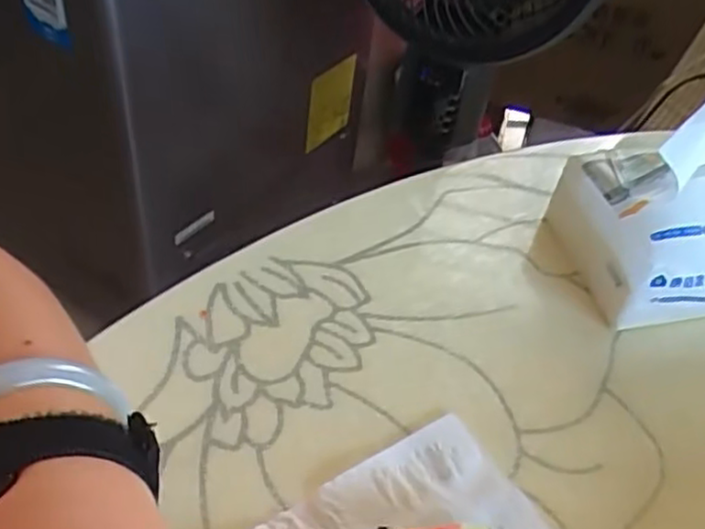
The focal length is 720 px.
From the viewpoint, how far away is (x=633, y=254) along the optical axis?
0.367 meters

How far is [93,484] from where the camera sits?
0.210 meters

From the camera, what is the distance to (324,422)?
1.093 ft

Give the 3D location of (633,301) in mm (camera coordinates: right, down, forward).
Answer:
(147, 19, 370)

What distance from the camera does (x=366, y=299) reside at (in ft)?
1.262

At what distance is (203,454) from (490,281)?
7.16 inches

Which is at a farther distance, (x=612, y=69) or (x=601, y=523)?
(x=612, y=69)

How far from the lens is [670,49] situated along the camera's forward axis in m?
1.021

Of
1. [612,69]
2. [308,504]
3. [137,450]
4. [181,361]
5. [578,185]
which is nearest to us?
[137,450]

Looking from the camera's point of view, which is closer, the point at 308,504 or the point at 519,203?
the point at 308,504

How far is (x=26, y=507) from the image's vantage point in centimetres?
19.9

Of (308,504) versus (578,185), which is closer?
(308,504)

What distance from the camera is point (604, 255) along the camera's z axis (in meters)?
0.385

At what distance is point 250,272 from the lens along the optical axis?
0.385 m

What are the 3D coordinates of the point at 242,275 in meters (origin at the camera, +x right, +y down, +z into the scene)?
(-0.057, 0.006, 0.382)

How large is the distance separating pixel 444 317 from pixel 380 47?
0.794 m

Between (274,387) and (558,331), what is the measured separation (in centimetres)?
15.5

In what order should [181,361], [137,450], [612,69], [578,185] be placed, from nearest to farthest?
[137,450]
[181,361]
[578,185]
[612,69]

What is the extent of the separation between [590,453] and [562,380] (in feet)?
0.135

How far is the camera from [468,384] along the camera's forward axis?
35.2cm

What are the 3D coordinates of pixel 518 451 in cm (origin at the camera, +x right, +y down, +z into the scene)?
(7.8, 8.8, 33.2)

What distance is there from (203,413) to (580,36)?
82.3cm

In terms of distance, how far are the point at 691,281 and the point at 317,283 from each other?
19.5cm
